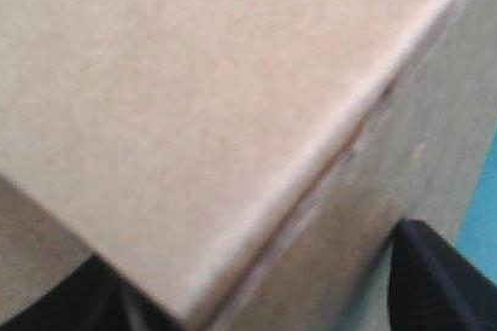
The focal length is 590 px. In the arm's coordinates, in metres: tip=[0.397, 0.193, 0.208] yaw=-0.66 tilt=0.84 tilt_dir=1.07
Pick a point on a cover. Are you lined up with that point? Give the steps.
Cover: at (237, 23)
Where the gripper would land if lowered straight down: (277, 260)
Offset right in the picture ≈ 0.002 m
Offset up in the picture ≈ 0.020 m
Picture right, in the arm's axes = (cos(yaw), sin(yaw)) = (cos(-0.66), sin(-0.66)) = (0.790, -0.613)
Picture up, in the arm's axes = (-sin(yaw), cos(yaw)) = (0.613, 0.790)
Move = offset right · picture right + offset up · picture up = 0.002 · (0.790, -0.613) + 0.020 · (0.613, 0.790) = (0.014, 0.015) m
Goal = tip + move = (0.397, 0.193) + (0.014, 0.015) = (0.411, 0.208) m
Distance to move = √(0.014² + 0.015²) = 0.021 m
Lined up (within 0.02 m)? 0.021 ≥ 0.02, so no
